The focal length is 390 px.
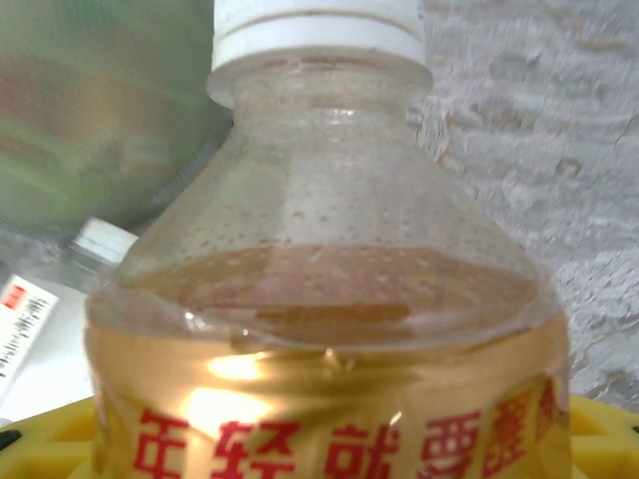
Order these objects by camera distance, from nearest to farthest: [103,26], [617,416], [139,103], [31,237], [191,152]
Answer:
1. [617,416]
2. [103,26]
3. [139,103]
4. [191,152]
5. [31,237]

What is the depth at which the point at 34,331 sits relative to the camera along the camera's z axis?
18.6 centimetres

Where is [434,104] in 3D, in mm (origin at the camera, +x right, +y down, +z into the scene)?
(74, -88, 252)

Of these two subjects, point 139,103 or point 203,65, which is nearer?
point 139,103

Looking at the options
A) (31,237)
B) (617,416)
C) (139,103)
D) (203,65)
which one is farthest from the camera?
(31,237)

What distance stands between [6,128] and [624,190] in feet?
1.010

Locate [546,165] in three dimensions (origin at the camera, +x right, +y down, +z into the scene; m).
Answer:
(0.136, -0.045, 0.233)

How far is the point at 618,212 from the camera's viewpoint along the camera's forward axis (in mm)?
221

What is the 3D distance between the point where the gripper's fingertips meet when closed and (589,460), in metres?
0.054

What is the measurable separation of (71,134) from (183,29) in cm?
7.3

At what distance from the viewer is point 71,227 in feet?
0.740

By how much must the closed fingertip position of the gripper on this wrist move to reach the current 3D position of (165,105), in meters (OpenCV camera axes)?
(-0.081, -0.105, 0.107)

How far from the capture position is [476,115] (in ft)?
0.811

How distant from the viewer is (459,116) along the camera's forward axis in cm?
24.8

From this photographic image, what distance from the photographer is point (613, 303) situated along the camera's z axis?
20.8 cm

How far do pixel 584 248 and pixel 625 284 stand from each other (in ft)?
0.089

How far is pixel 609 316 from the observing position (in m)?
0.206

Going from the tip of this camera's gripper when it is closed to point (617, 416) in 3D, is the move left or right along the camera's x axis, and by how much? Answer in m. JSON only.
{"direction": "right", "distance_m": 0.050}

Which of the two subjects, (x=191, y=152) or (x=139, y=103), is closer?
(x=139, y=103)

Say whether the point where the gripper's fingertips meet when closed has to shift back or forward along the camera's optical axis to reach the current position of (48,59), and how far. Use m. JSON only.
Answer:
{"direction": "forward", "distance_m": 0.049}

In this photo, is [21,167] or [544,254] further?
[544,254]

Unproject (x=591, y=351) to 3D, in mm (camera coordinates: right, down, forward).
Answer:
(142, 59, 203)

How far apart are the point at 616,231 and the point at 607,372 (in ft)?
0.257

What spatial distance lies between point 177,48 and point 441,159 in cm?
16.1

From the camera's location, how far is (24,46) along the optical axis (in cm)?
13.4

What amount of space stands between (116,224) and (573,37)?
12.49 inches

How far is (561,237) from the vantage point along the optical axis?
0.724 feet
